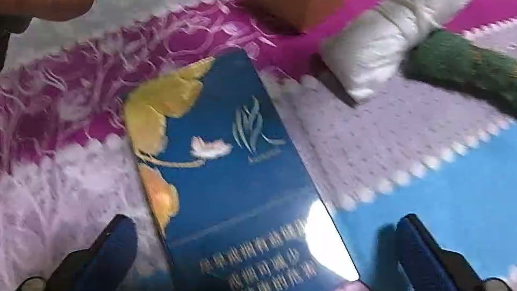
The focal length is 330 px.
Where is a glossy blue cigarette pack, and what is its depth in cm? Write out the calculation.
Position in the image: (234, 188)
Edges: (155, 227), (300, 158)
Size in pixels = √((300 - 155)² + (227 - 158)²) = 161 px
Actual size ≈ 7.2 cm
Depth = focal length · actual size / size in pixels = 330 · 7.2 / 161 = 14.8 cm
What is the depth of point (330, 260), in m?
0.129
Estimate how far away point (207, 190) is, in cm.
14.2
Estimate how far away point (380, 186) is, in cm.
14.9
